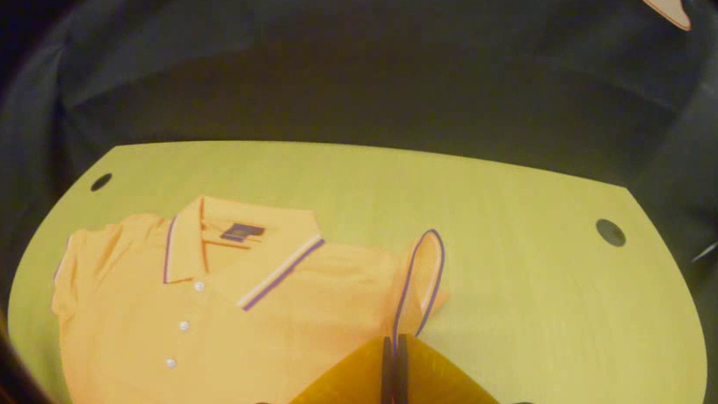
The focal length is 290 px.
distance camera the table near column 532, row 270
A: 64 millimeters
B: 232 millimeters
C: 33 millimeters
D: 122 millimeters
B
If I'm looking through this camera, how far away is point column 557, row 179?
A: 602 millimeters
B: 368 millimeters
B
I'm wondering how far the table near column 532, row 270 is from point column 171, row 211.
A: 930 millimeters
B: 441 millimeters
B
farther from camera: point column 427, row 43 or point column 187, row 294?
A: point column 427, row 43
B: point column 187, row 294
A
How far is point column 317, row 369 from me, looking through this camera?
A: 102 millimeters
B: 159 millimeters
B
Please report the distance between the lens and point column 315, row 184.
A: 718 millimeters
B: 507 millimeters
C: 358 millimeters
C
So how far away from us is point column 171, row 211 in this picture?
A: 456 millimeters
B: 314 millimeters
B
